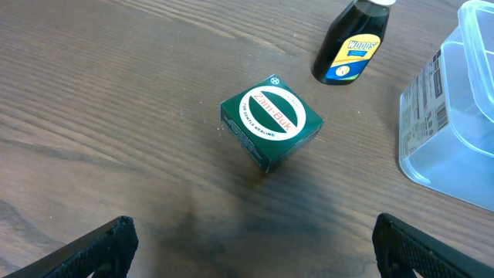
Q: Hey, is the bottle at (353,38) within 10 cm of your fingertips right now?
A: nope
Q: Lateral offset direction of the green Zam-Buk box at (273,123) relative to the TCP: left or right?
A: Right!
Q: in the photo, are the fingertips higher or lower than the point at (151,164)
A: In the photo, the fingertips appear lower than the point at (151,164).
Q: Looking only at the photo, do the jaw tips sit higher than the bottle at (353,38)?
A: Nope.
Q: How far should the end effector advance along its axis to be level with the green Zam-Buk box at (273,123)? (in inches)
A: The green Zam-Buk box at (273,123) is 4.7 in ahead.
